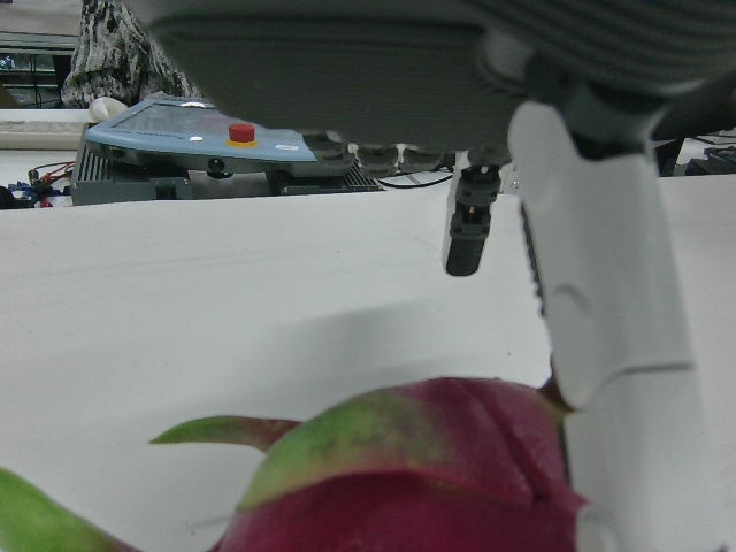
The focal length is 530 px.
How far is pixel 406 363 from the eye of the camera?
1.022 ft

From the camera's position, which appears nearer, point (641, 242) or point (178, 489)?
point (641, 242)

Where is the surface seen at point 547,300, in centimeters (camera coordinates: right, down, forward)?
(2.5, 0.4, 7.6)

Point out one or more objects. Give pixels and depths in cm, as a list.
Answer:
- fruit [403,484]: 10.0 cm

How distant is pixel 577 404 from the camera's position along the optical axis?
74 millimetres

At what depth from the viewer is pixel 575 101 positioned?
0.070 m

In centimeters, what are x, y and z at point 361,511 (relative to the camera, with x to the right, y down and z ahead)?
(-0.2, 4.4, 9.9)

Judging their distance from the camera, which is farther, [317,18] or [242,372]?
[242,372]

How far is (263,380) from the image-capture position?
0.289m

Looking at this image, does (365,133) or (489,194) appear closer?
(365,133)

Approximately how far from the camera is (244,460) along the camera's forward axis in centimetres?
24.2

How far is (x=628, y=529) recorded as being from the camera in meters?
0.068

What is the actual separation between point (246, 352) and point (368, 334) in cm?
7.6

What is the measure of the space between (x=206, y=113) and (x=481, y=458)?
0.709 meters

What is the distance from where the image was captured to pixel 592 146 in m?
0.071

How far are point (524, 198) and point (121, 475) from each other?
22.2cm

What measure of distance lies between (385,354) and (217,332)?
0.102m

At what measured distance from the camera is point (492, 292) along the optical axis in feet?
1.286
